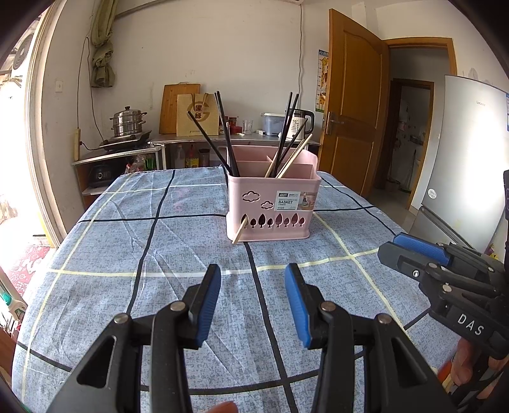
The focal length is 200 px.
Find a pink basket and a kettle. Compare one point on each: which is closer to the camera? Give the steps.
Pink basket: pixel (257, 197), depth ≈ 28.8 cm
Kettle: pixel (299, 115), depth ≈ 118.9 cm
Depths: 28.8 < 118.9
Closer: pink basket
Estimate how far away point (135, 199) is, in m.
0.420
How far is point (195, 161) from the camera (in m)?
1.487
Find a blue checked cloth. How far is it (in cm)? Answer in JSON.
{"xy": [149, 238], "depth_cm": 30.0}
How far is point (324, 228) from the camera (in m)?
0.361
